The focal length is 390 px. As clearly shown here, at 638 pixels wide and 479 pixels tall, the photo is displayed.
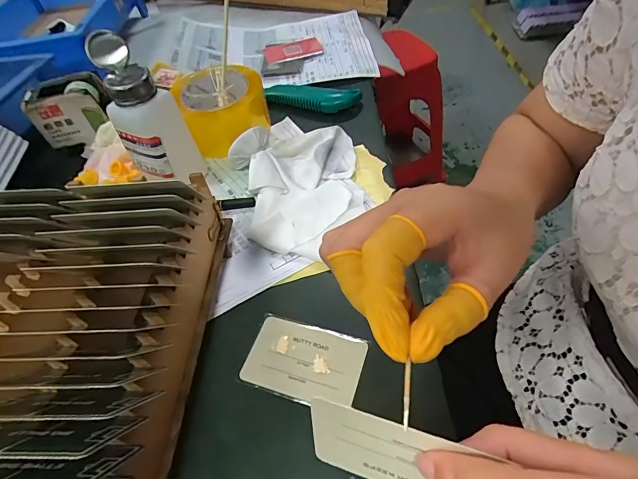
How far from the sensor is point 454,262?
0.647ft

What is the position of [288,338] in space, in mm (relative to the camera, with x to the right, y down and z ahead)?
(-24, 77, 305)

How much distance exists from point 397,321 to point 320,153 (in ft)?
0.953

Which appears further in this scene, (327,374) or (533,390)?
(533,390)

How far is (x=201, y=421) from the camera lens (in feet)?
0.889

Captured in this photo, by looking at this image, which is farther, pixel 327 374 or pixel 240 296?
pixel 240 296

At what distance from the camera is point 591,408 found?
302 mm

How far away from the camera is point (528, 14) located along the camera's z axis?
1.998m

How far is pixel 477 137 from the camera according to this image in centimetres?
155.2

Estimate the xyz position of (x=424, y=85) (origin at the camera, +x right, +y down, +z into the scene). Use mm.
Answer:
(307, -448, 1144)

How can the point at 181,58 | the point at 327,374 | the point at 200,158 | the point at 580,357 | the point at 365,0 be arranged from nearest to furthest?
the point at 327,374 → the point at 580,357 → the point at 200,158 → the point at 181,58 → the point at 365,0

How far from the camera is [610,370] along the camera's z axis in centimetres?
29.6

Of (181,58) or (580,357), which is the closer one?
(580,357)

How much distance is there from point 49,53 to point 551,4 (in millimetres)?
2336

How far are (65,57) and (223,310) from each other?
425 mm

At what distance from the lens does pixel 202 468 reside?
25.2cm

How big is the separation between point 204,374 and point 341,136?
0.960 ft

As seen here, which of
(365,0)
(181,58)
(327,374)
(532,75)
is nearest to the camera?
(327,374)

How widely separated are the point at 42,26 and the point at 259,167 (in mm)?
590

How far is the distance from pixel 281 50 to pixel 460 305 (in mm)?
526

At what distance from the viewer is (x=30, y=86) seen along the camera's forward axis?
45.7 centimetres

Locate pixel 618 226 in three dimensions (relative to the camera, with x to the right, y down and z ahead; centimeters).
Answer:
(17.8, -0.8, 23.4)

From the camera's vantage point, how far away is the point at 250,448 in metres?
0.259
